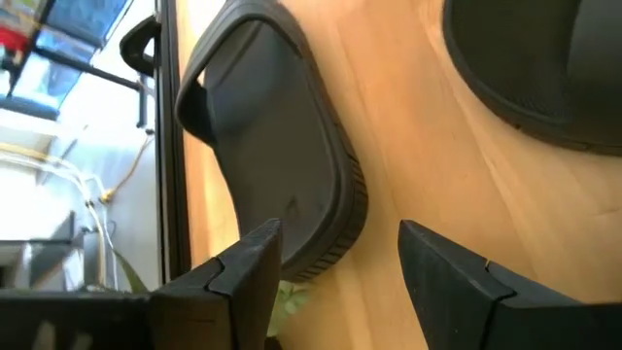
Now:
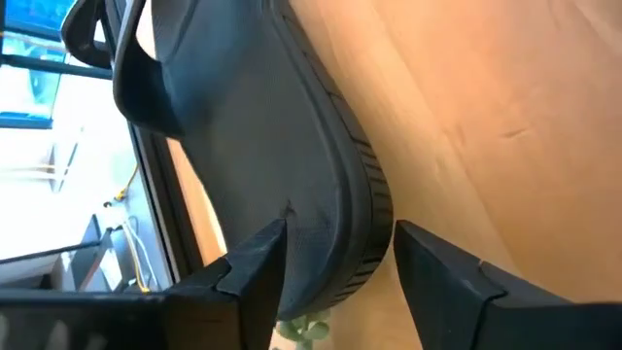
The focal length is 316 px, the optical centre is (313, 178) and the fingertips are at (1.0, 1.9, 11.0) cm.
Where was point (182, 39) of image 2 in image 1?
[228, 75]
